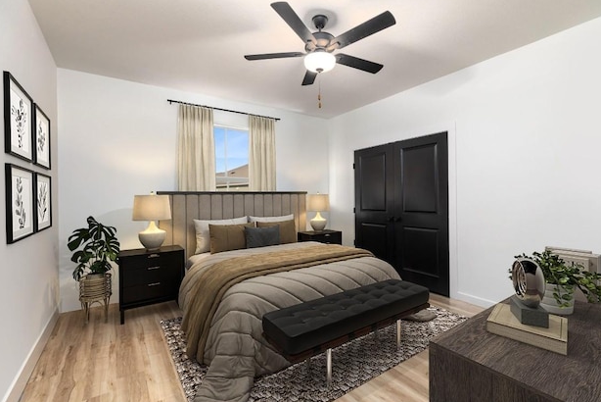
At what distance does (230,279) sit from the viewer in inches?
90.8

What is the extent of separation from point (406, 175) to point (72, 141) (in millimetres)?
4391

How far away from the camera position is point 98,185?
11.5ft

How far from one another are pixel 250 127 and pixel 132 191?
1.97 metres

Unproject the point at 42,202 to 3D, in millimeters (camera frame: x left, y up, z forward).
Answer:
(2309, -12, 2512)

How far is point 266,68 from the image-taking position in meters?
3.32

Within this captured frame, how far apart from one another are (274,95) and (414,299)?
3342 millimetres

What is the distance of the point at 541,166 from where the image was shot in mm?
2862

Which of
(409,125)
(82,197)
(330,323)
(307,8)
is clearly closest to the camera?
(330,323)

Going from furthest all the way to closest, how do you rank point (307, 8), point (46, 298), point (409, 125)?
point (409, 125)
point (46, 298)
point (307, 8)

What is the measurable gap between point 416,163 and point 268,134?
240cm

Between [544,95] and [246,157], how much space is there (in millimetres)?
3829

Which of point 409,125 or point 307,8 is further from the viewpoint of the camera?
point 409,125

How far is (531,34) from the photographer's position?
274cm

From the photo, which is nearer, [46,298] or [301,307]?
[301,307]

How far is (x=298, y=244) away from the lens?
3.84 metres

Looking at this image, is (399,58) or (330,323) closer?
(330,323)

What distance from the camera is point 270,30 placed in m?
2.59

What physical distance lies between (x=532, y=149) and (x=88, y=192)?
16.7 ft

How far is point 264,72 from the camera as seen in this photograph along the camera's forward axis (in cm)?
342

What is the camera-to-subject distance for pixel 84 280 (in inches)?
120

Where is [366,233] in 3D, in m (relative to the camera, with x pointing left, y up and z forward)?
(-1.14, -0.56, 4.83)

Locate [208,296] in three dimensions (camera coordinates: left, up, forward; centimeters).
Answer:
(74, -77, 228)
